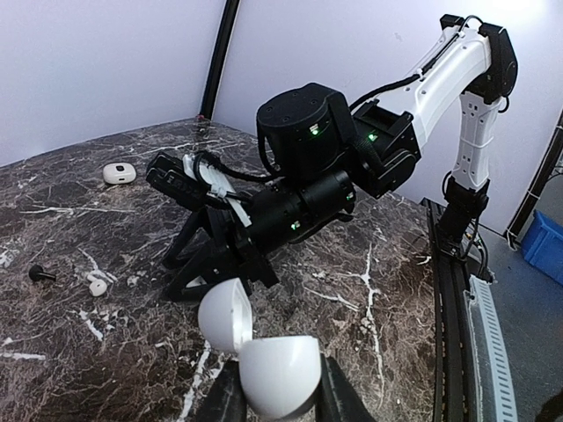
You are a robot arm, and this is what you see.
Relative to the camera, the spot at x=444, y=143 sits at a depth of 0.706 m.
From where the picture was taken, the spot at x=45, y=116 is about 0.449 m away.
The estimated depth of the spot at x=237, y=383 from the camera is 0.078 m.
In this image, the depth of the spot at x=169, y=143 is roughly 0.626 m.
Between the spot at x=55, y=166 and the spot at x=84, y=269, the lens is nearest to the spot at x=84, y=269.
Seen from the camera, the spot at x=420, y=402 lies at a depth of 0.230 m.
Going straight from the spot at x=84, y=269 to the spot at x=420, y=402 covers 0.366 m.
